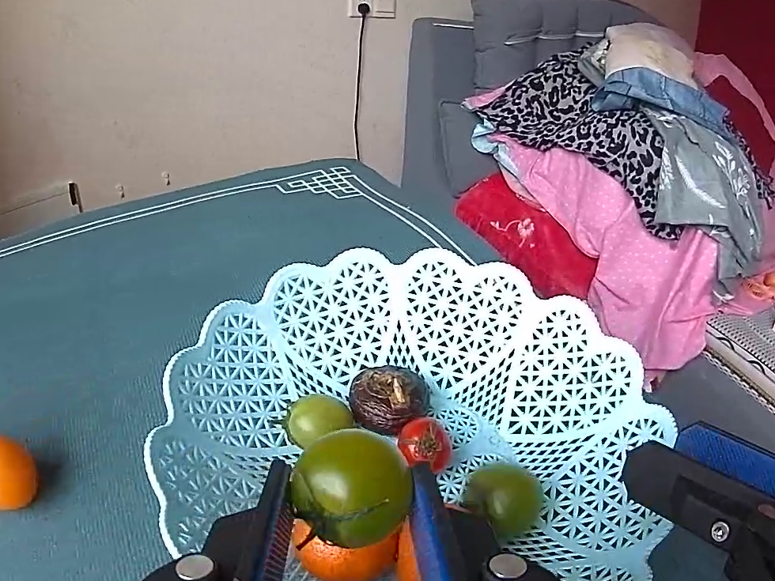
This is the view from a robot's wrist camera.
> Checking: how far is the pale blue lattice basket from my camera right now?
244 millimeters
> Does the green tomato at (350, 484) stretch wider than 10 millimeters? (yes/no)
yes
> How far does the green tomato at (350, 484) lie from the point of view of this shot?
106 millimeters
